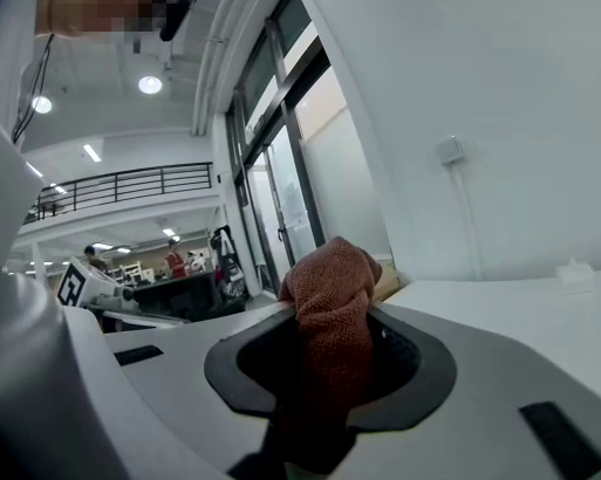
pixel <172, 267> vs the cloth at <332, 310> depth delta = 3.56 metres.
nearer item, pixel <210, 123> vs pixel <393, 231> = Pixel <393, 231>.
spatial distance pixel <237, 125> to pixel <273, 129> = 1.68 metres.
sensor-to-pixel <237, 125> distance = 3.12 metres.
pixel <265, 212> z distance from camera = 3.02 metres.
